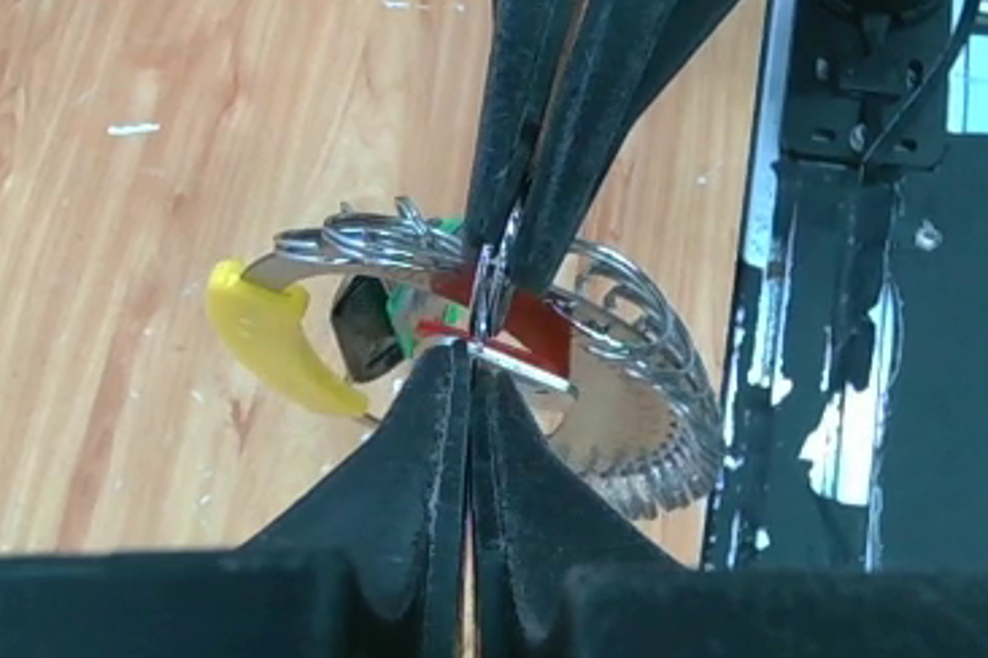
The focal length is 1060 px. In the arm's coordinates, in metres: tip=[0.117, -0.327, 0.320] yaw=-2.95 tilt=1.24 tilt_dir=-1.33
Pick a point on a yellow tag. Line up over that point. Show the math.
Yellow tag: at (255, 319)
Going straight down, the gripper lands at: (572, 557)
Gap right in the picture ~ -0.038 m
Gap up in the picture ~ 0.014 m
Picture right, in the arm's axes = (cos(yaw), sin(yaw)) = (cos(-2.95), sin(-2.95)) = (-0.982, -0.190)
Picture up, in the arm's axes = (-sin(yaw), cos(yaw)) = (0.190, -0.982)
Move = gap right * picture right + gap up * picture up = -0.038 * (-0.982, -0.190) + 0.014 * (0.190, -0.982) = (0.040, -0.007) m
New position = tip + move = (0.117, -0.327) + (0.040, -0.007) = (0.157, -0.334) m
Length of the move = sqrt(0.040**2 + (-0.007)**2) = 0.041 m
Lined up to begin with (within 0.02 m)? 0.041 >= 0.02, so no
